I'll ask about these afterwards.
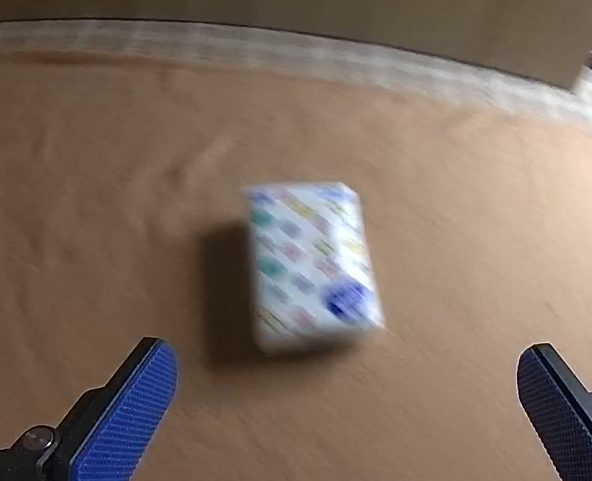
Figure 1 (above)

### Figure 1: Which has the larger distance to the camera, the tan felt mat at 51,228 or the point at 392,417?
The tan felt mat at 51,228

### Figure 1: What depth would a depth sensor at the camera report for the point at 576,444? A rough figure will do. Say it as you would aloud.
Seventy millimetres

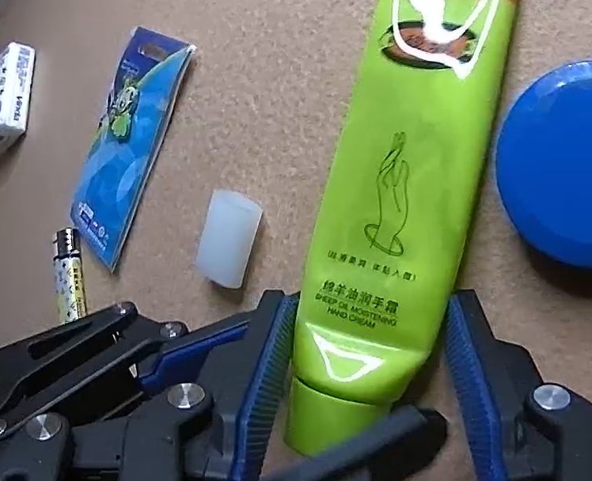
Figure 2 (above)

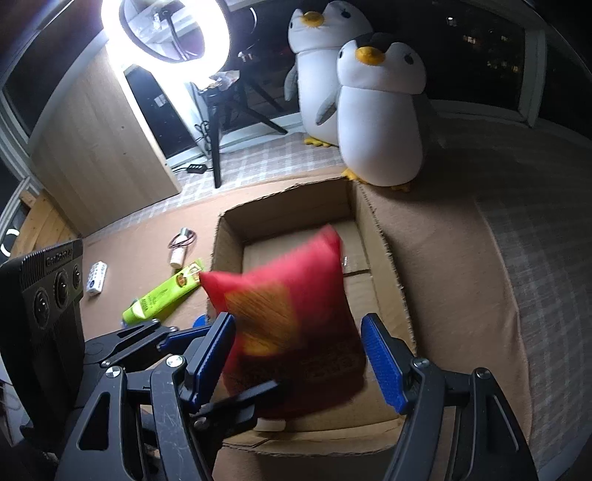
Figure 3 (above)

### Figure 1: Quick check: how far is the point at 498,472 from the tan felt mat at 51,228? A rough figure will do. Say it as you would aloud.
Two hundred sixty-nine millimetres

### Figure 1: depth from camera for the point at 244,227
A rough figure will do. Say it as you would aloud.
Two hundred forty-three millimetres

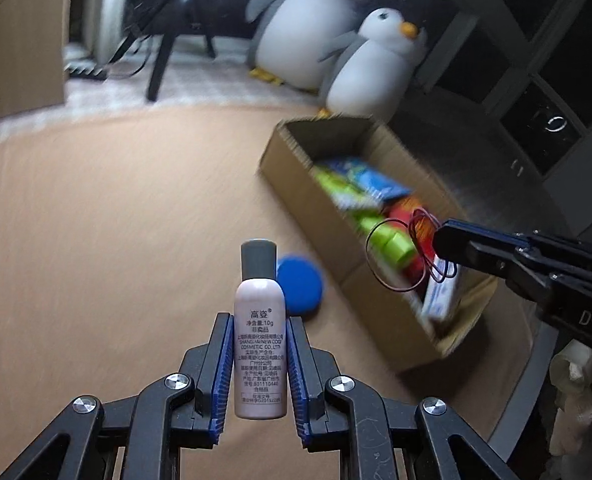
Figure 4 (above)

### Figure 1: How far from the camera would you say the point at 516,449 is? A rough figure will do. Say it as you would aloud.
One hundred ninety-three millimetres

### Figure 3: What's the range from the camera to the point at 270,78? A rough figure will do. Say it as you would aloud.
Three hundred seventy-six millimetres

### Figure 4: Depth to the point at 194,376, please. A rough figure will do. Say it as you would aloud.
Eighty-one millimetres

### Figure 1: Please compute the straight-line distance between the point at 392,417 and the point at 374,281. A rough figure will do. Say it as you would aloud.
Seventy-one millimetres

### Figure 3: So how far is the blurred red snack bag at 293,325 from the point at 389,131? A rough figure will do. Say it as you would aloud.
Two hundred twenty-eight millimetres

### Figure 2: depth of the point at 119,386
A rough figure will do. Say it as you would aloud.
One hundred thirty-three millimetres

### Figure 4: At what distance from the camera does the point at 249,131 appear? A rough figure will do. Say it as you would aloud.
Three hundred sixty-two millimetres

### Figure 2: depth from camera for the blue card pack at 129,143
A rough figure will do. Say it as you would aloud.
Two hundred twenty millimetres

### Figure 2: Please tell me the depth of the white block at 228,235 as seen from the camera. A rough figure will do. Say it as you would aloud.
One hundred sixty-seven millimetres

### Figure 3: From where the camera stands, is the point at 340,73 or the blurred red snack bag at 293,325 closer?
The blurred red snack bag at 293,325

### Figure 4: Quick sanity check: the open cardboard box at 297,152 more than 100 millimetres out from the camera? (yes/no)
Yes

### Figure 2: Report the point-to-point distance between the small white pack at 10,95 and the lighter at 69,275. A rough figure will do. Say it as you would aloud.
One hundred seventy-five millimetres

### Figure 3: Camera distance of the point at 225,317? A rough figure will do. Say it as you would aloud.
One hundred nine millimetres

